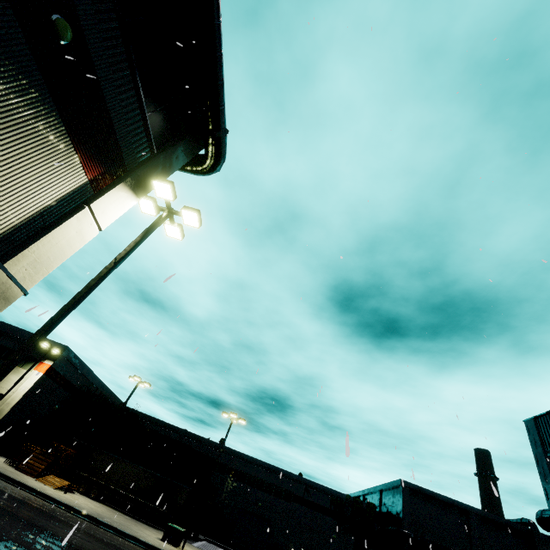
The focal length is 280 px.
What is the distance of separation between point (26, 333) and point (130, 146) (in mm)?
36967

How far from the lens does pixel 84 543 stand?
1333cm

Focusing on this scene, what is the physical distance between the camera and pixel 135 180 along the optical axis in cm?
898

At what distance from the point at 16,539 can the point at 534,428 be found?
30634 mm

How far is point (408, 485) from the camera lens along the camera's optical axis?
4412cm

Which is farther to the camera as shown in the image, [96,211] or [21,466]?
[21,466]

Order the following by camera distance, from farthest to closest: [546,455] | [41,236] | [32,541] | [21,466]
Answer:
[21,466] > [546,455] > [32,541] > [41,236]

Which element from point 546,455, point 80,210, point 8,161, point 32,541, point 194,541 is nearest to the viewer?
point 8,161

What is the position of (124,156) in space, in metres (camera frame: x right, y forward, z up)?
(-4.68, 8.54, 3.67)

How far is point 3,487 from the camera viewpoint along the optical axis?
679 inches

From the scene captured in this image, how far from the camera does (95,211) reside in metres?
7.86

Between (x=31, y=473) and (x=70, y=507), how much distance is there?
10.8 m

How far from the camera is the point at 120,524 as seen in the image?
2008cm

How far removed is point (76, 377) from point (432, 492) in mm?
55737

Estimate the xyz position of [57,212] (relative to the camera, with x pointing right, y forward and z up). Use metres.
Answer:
(-5.54, 6.99, 1.58)

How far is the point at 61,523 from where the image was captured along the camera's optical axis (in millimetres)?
14930

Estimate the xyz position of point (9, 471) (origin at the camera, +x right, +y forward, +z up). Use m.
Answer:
(-20.94, 21.72, -15.51)

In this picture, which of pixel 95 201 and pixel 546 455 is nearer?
pixel 95 201

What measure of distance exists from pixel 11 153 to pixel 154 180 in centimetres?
384

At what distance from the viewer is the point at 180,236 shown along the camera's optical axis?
1081 cm

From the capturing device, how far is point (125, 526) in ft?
66.1

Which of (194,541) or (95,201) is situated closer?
(95,201)

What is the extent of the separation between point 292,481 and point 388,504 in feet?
62.6
